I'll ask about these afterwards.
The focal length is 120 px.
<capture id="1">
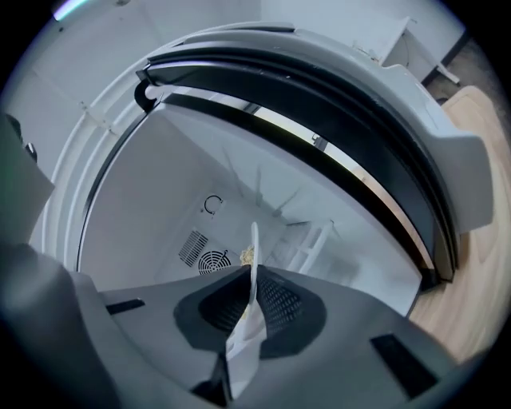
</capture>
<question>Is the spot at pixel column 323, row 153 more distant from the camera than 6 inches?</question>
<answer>no</answer>
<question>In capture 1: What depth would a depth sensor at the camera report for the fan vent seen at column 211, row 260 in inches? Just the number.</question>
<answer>10.3</answer>
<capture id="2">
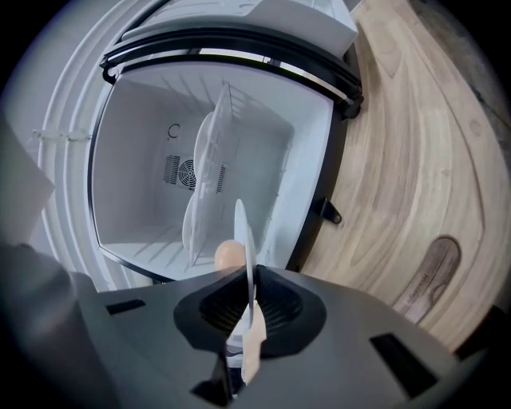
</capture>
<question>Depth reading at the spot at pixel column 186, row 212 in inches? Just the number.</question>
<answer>7.7</answer>
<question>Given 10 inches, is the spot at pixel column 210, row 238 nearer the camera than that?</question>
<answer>no</answer>
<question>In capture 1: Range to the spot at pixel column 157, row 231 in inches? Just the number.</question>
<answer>8.4</answer>
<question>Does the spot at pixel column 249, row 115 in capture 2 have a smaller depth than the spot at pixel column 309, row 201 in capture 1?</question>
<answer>no</answer>
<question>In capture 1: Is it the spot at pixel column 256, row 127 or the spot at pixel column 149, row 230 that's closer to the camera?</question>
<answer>spot at pixel column 256, row 127</answer>
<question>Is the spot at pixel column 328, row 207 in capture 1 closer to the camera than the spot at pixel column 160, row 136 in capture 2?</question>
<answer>yes</answer>
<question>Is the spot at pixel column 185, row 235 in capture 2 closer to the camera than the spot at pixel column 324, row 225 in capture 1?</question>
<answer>no</answer>
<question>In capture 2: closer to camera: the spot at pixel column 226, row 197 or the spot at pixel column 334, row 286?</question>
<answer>spot at pixel column 334, row 286</answer>
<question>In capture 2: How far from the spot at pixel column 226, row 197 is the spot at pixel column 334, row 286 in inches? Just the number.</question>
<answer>13.7</answer>
